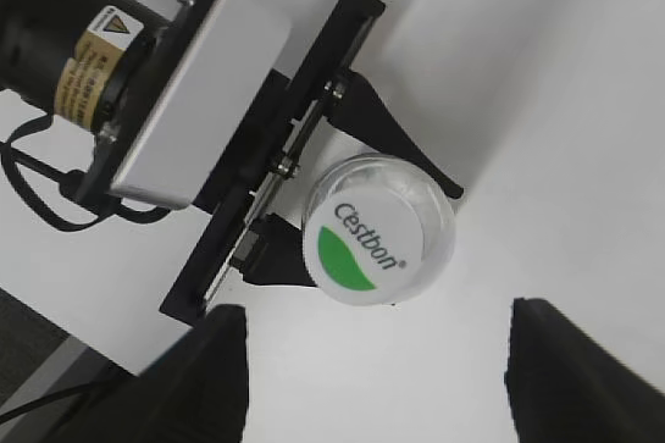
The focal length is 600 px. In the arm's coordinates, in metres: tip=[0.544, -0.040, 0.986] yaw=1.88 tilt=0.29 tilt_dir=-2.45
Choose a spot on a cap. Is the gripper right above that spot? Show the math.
Cap: at (372, 247)
Spot straight below the gripper: (388, 310)
Offset right in the image ≈ -0.003 m
Offset up in the image ≈ 0.016 m
Image right, in the arm's axes = (cos(yaw), sin(yaw)) = (cos(1.88), sin(1.88)) = (-0.304, 0.953)
Image up, in the arm's axes = (-sin(yaw), cos(yaw)) = (-0.953, -0.304)
Move = offset right · image right + offset up · image up = -0.003 · (-0.304, 0.953) + 0.016 · (-0.953, -0.304) = (-0.014, -0.008) m
Goal = tip + move = (0.544, -0.040) + (-0.014, -0.008) = (0.530, -0.048) m
Length of the move = √((-0.014)² + (-0.008)²) = 0.016 m
Lined up (within 0.02 m)? 0.016 < 0.02, so yes
